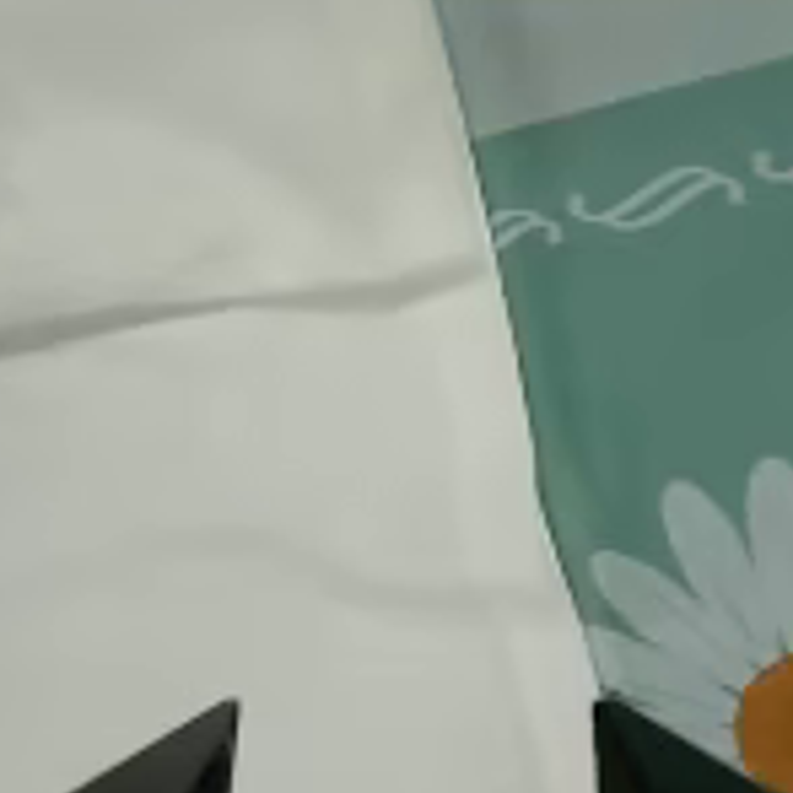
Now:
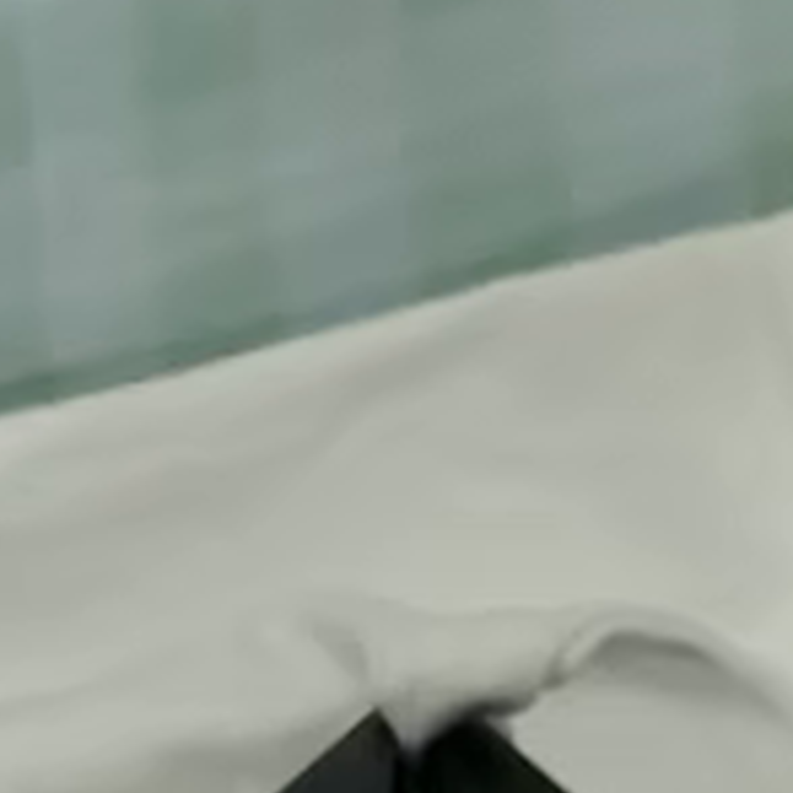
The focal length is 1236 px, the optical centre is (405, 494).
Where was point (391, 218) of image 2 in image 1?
out of view
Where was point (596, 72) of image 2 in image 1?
out of view
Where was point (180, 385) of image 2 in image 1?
out of view
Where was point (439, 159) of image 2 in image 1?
out of view
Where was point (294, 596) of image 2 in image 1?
out of view
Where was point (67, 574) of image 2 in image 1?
out of view
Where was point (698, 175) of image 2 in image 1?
out of view
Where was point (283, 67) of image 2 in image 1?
out of view
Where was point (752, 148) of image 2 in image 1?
out of view
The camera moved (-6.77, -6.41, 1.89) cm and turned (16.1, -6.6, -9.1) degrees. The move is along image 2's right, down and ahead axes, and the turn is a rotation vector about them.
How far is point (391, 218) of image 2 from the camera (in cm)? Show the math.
Same point in image 1: out of view, so can't triangulate
Depth by eye ≈ 29.9 cm
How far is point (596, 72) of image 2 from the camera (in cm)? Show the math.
Same point in image 1: out of view, so can't triangulate
Depth by eye ≈ 27.7 cm
